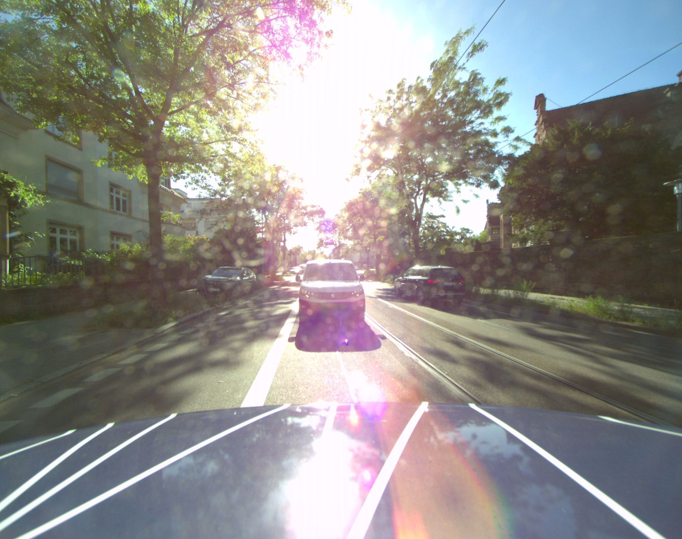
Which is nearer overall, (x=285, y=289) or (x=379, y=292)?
(x=379, y=292)

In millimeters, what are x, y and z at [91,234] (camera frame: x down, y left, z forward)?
(-2034, 14696, 15329)

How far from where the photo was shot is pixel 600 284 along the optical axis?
1016 centimetres

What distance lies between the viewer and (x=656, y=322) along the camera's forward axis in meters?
6.28

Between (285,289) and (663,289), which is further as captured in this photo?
(285,289)

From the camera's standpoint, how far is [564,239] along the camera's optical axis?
37.5ft

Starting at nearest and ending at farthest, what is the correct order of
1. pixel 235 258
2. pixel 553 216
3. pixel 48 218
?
pixel 48 218 < pixel 553 216 < pixel 235 258

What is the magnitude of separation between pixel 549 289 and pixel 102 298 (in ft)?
61.1

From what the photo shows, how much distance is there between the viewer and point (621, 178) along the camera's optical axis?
1424cm

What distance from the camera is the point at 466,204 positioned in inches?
848

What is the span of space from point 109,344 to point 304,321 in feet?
14.2

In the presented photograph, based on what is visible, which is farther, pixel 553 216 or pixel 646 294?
pixel 553 216

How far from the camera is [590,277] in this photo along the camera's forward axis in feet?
34.6

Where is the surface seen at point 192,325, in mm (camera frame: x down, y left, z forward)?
(1704, 4540, 8046)

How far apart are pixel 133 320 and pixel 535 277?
16.0 meters

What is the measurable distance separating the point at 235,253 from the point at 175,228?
7504mm

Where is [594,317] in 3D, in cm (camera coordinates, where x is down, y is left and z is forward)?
(132, -693, 753)

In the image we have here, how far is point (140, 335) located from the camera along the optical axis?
21.6 feet

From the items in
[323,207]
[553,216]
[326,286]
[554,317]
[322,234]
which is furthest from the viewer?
[322,234]

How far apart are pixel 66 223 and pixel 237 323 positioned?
13297 millimetres

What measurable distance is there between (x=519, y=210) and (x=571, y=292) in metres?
9.00

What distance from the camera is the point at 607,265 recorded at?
390 inches

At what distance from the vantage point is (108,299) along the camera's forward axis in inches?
403
